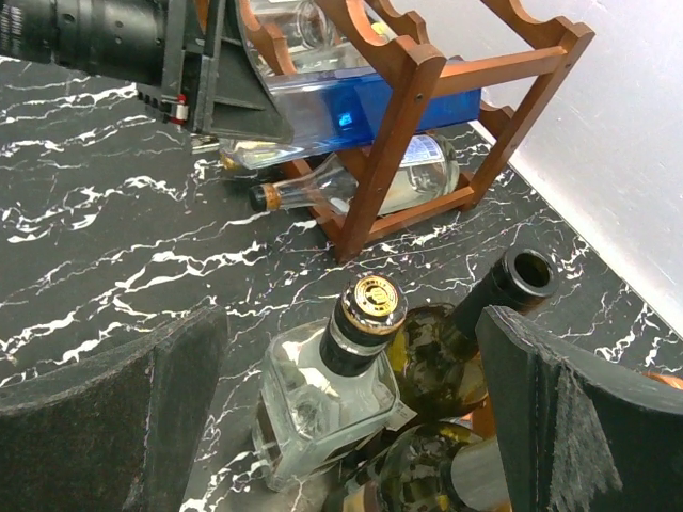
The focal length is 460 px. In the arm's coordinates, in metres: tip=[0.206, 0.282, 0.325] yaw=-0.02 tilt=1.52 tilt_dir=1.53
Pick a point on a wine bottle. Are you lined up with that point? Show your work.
Wine bottle: at (426, 178)
Spot straight below the gripper: (302, 431)
Gap right in the image ~ 0.137 m
Gap up in the image ~ 0.343 m
Image right, in the arm's axes = (cos(yaw), sin(yaw)) = (cos(-0.02), sin(-0.02)) = (1.000, -0.020)
Image up, in the arm's axes = (-sin(yaw), cos(yaw)) = (0.020, 1.000)
Move = gap right * image right + gap up * image up = 0.137 * (1.000, -0.020) + 0.343 * (0.020, 1.000) = (0.144, 0.340) m
New position = tip + move = (0.206, 0.282) + (0.144, 0.340) = (0.350, 0.622) m
Length of the move = sqrt(0.144**2 + 0.340**2) = 0.369 m
Lined up (within 0.02 m)? 0.369 >= 0.02, so no
